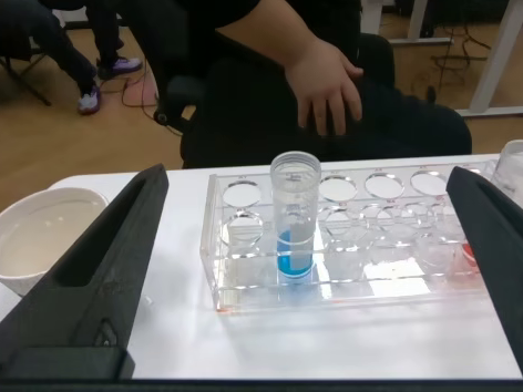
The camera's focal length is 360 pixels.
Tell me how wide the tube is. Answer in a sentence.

It measures about 2.7 cm.

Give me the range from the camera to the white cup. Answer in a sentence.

The camera is 23.8 cm from the white cup.

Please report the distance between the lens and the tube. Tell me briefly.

22.7 cm, roughly.

